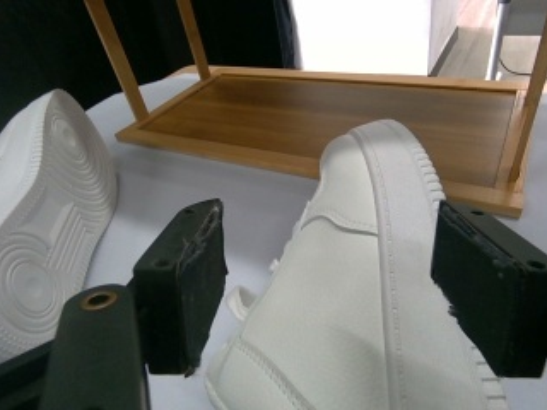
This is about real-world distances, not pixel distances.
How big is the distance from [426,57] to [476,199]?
5.736 feet

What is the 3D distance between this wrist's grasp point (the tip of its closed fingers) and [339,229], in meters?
0.060

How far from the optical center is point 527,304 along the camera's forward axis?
0.064 m

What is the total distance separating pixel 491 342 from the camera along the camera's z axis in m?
0.072

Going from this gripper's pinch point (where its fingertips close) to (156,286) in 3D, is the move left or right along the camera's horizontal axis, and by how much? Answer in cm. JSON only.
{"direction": "left", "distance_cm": 3.8}

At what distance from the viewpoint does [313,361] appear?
0.423ft

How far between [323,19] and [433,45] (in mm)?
563

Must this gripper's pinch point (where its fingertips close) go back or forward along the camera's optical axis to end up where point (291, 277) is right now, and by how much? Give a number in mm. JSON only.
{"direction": "forward", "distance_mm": 55}

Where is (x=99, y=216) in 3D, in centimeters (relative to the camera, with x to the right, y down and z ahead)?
(-15.6, 1.0, 34.6)

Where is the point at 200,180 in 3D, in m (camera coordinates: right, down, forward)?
(-0.075, -0.026, 0.393)

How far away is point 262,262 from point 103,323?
23.0 cm

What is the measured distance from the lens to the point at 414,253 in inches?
5.70

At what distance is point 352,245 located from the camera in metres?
0.159

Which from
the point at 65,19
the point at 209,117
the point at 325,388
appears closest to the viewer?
the point at 325,388

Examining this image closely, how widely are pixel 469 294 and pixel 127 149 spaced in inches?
18.39

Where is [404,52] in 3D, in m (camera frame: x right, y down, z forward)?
(0.648, -0.757, 1.793)

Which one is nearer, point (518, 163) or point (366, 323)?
point (366, 323)

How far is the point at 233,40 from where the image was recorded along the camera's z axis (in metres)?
1.673

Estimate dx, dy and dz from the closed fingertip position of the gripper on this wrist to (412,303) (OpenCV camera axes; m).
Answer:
(0.035, 0.030, 0.021)

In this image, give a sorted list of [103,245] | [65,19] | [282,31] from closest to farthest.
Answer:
[103,245] < [65,19] < [282,31]

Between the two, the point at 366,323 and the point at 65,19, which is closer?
the point at 366,323

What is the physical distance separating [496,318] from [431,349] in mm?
58

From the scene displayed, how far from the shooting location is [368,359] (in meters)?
0.123

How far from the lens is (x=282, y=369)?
13.1 cm

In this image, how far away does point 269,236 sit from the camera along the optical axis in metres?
0.310

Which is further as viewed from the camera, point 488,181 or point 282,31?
point 282,31

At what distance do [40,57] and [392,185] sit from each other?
1320 millimetres
